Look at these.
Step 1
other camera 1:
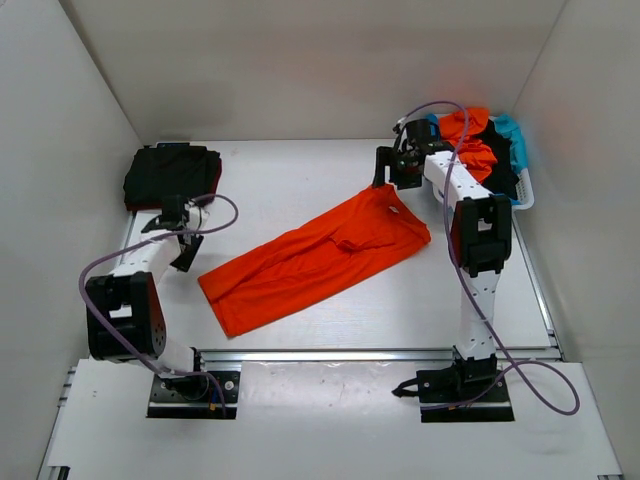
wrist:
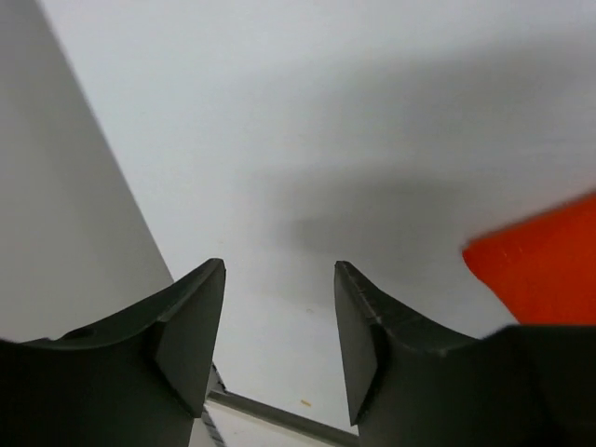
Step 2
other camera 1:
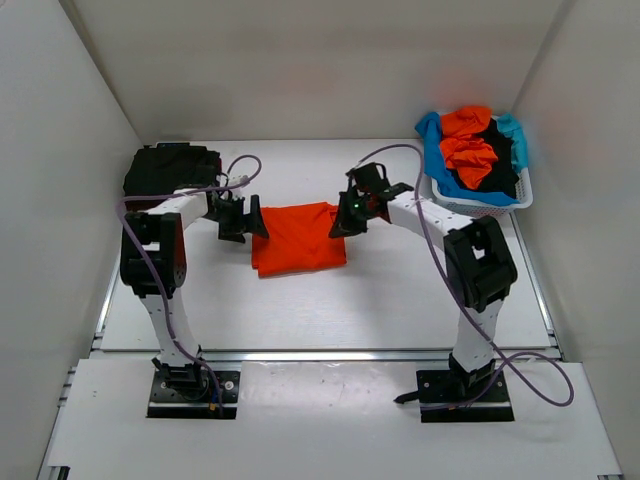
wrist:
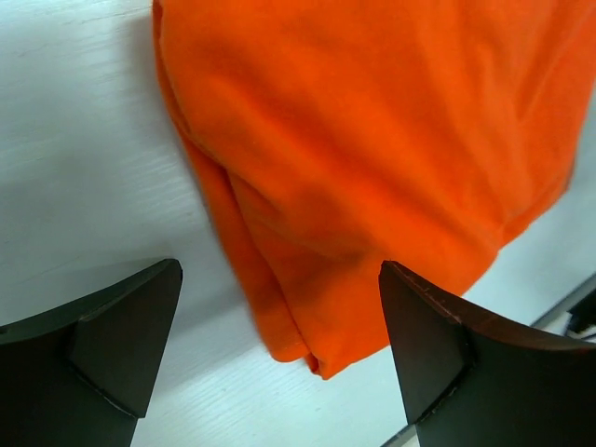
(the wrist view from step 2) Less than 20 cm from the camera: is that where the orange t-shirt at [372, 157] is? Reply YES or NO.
YES
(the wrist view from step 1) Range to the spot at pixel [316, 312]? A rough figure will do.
23 cm
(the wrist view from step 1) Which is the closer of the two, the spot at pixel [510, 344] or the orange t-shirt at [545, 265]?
the spot at pixel [510, 344]
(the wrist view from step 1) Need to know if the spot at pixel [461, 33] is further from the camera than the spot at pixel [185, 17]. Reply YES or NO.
NO
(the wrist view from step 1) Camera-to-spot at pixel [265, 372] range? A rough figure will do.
30 cm
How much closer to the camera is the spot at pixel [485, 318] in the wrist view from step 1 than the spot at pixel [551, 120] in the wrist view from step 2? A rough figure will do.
3 cm
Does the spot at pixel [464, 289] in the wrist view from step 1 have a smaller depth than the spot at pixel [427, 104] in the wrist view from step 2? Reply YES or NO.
NO
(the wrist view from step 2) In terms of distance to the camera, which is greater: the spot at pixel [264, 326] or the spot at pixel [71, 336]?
the spot at pixel [264, 326]
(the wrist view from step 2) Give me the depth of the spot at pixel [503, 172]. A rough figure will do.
19 cm
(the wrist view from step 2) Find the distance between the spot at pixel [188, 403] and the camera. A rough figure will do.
19 cm
